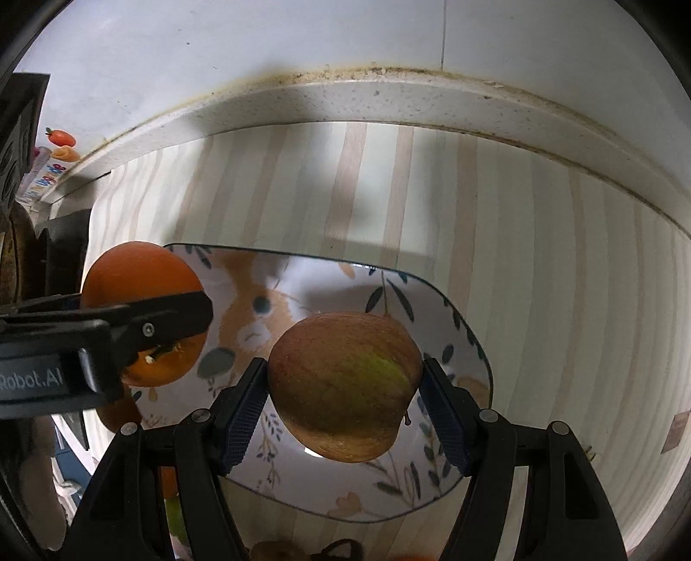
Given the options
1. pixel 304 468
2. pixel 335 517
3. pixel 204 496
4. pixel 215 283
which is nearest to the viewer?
pixel 204 496

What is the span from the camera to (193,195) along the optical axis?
199 mm

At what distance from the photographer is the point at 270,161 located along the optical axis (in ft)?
0.605

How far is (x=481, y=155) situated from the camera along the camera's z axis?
0.497 feet

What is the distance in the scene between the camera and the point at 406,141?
16.3 cm

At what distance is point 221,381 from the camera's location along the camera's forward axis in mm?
170

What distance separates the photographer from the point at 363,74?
0.425 ft

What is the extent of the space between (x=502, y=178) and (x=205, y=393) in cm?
26.5

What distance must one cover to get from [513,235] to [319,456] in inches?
7.53

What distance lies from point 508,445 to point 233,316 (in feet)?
0.553

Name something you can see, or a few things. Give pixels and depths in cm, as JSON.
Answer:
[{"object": "red-green apple", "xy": [343, 386], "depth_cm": 8.6}, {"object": "orange", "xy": [141, 276], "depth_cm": 9.6}, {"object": "white speckled back ledge", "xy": [388, 104], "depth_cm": 14.8}]

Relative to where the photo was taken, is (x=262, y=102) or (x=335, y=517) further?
(x=262, y=102)

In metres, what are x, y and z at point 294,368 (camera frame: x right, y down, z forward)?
(-0.018, 0.027, 0.092)

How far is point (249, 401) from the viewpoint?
0.084m

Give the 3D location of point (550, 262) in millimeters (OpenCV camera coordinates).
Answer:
(137, -20, 137)

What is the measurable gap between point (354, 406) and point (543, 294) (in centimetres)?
14.1

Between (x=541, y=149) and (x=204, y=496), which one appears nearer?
(x=204, y=496)

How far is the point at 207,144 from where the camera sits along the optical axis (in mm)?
202
